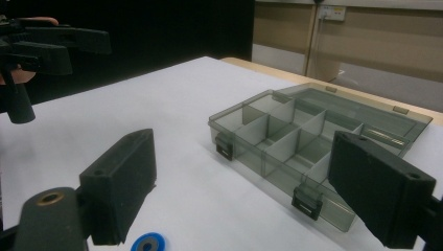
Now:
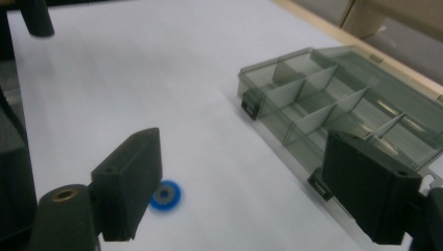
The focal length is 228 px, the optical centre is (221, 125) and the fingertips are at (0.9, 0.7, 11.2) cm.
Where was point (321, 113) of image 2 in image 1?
[289, 139]
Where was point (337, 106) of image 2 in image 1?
[303, 130]
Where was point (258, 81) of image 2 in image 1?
[228, 125]
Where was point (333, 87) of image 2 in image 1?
[298, 117]
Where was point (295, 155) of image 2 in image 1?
[275, 183]
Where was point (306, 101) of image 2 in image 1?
[277, 135]
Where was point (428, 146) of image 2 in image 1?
[397, 149]
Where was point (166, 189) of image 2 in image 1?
[149, 242]
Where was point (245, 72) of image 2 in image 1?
[213, 120]
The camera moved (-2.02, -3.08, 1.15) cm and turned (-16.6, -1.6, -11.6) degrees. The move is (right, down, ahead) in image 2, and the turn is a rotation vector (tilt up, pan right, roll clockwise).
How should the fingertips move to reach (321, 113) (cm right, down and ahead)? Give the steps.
In image 1: (289, 139)
Lens distortion: small
Without the rotation = (289, 139) rotated by (16.6, 1.6, 11.6) degrees = (300, 87)
Shift in y = 87 − 113 = -26 px
Pixels from centre = 87 − 125 = -38 px
Depth = (focal length × move down − pixels from centre × move ahead) / shift = (228 × (-3.08) − (-38) × 1.15) / (-26) = (-702.24 − (-43.7)) / (-26) = -658.54 / (-26) = 25.3 cm
Right of the camera = (x − centre x) × depth / focal length = (321 − 221) × 25.3 / 228 = 11.1 cm
Down from the camera = (y − centre y) × depth / focal length = (113 − 125) × 25.3 / 228 = -1.3 cm
Offset = (right, down, depth) − fingertips = (11.1, -1.3, 25.3) − (0.9, 0.7, 11.2) = (10.2, -2.0, 14.1) cm
Would closing now pinch that exact spot? no
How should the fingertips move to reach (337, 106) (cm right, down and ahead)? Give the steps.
In image 1: (303, 130)
Lens distortion: small
Without the rotation = (303, 130) rotated by (16.6, 1.6, 11.6) degrees = (317, 81)
Shift in y = 81 − 106 = -25 px
Pixels from centre = 81 − 125 = -44 px
Depth = (focal length × move down − pixels from centre × move ahead) / shift = (228 × (-3.08) − (-44) × 1.15) / (-25) = (-702.24 − (-50.6)) / (-25) = -651.64 / (-25) = 26.1 cm
Right of the camera ≈ 13.5 cm
Down from the camera ≈ -2.2 cm
Offset = (right, down, depth) − fingertips = (13.5, -2.2, 26.1) − (0.9, 0.7, 11.2) = (12.6, -2.9, 14.9) cm
Would closing now pinch that exact spot? no
